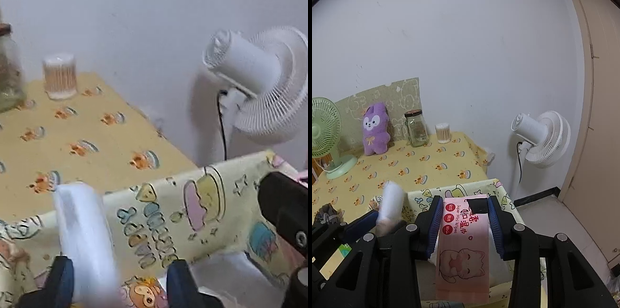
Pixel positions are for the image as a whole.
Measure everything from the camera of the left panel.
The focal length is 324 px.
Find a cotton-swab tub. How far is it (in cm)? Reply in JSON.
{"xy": [60, 75], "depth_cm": 52.0}
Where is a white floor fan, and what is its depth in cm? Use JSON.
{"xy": [265, 89], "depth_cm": 62.9}
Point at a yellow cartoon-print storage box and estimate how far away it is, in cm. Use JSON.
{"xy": [166, 230], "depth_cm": 20.5}
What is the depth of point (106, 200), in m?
0.178
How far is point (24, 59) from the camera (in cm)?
59.6
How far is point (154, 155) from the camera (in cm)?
39.3
